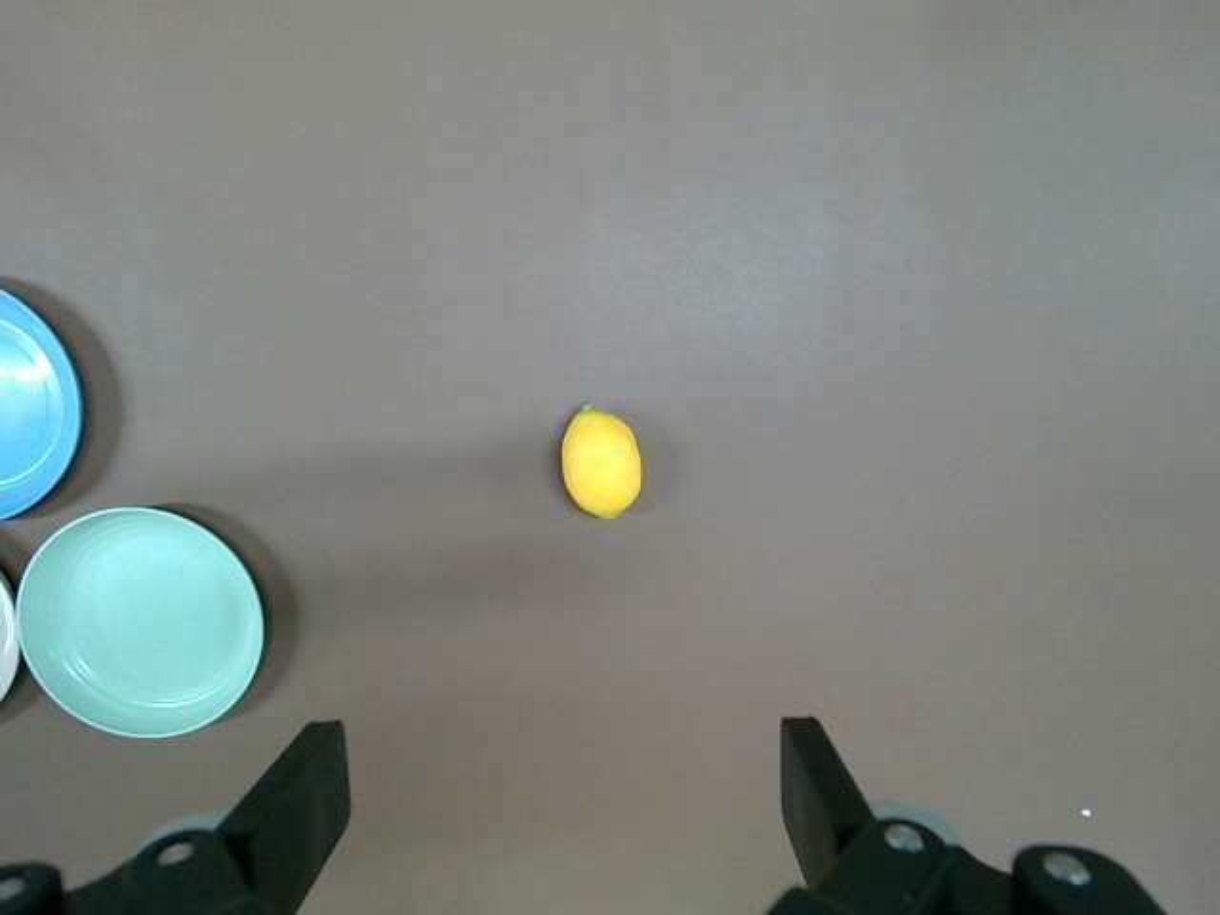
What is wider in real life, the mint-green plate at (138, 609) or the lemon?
the mint-green plate
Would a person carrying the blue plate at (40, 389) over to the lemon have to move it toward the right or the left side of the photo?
right
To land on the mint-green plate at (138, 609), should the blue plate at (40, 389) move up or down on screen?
down
